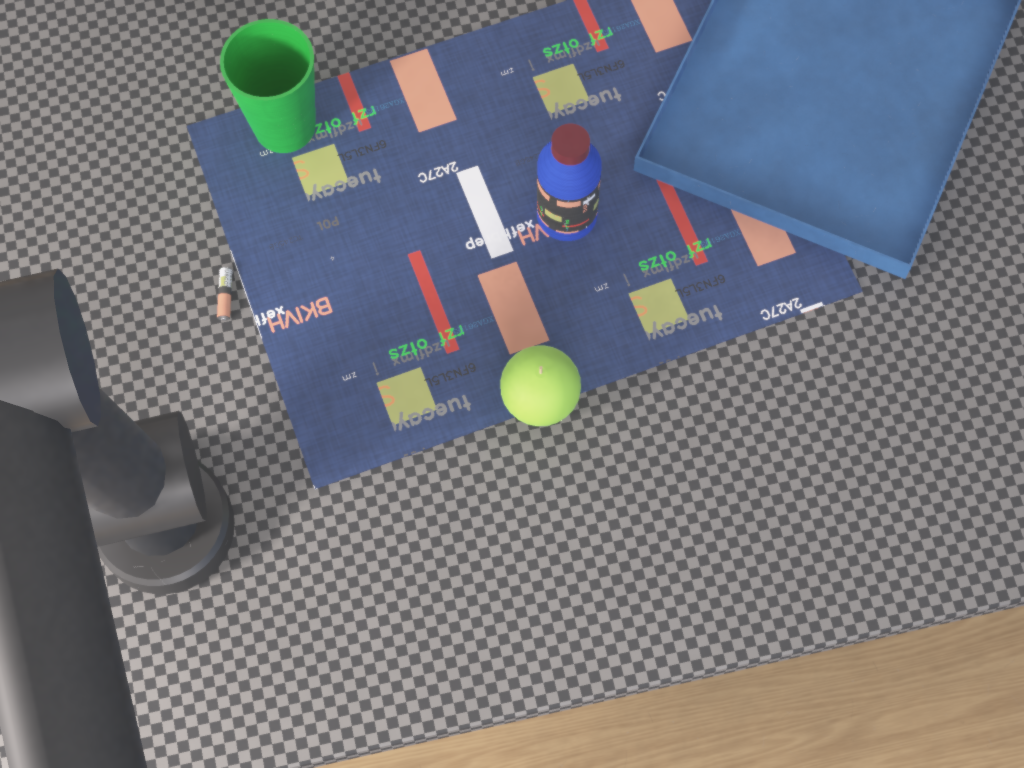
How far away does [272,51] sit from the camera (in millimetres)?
1389

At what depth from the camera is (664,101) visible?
1.423 m

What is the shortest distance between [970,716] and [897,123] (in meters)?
0.906

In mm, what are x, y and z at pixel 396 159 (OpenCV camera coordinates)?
(-99, -192, 1431)

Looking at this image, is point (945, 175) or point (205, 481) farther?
point (945, 175)

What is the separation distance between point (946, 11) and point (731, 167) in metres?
0.250

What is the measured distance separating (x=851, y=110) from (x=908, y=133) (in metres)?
0.052

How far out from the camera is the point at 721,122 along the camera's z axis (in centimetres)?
143.8

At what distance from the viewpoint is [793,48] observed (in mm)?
1464

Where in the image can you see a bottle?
[568,184]

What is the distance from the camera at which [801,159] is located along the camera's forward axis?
1.424m

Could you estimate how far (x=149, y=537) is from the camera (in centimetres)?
122.7

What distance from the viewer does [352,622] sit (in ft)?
4.232

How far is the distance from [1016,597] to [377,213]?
604mm

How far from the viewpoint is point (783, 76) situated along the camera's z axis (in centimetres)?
145.4

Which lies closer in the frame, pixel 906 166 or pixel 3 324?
pixel 3 324

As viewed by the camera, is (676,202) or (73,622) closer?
(73,622)

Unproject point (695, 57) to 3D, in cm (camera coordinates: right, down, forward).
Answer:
(16.1, -28.6, 146.1)
